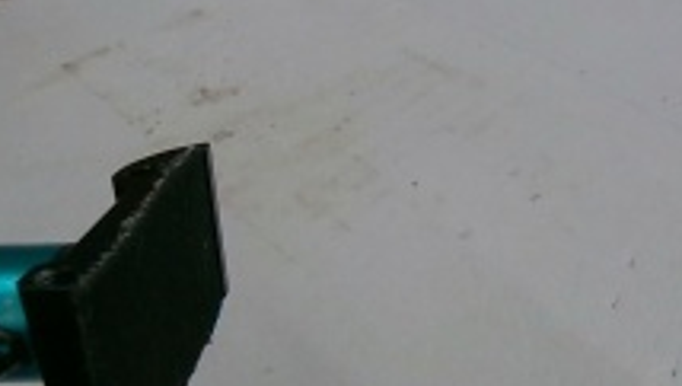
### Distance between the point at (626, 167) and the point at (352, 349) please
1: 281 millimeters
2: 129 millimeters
2

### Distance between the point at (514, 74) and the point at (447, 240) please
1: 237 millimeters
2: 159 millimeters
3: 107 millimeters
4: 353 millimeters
3

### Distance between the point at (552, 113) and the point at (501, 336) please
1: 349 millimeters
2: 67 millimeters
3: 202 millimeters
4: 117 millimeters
4

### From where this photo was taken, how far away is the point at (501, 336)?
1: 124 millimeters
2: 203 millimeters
2

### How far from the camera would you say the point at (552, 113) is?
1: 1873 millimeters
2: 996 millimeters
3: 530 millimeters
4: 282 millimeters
4

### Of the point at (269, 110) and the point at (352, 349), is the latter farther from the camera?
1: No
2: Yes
1

